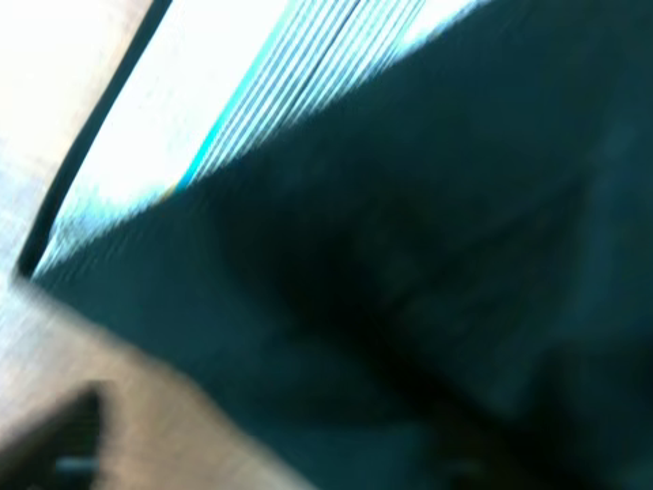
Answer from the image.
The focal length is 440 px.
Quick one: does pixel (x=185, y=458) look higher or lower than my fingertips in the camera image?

lower

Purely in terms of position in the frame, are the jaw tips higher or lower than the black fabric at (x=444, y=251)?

lower

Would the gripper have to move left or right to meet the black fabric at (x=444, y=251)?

right

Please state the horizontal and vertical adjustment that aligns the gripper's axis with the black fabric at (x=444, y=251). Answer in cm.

4.3 cm right; 2.3 cm up

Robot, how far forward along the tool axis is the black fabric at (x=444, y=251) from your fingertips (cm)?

2.8 cm

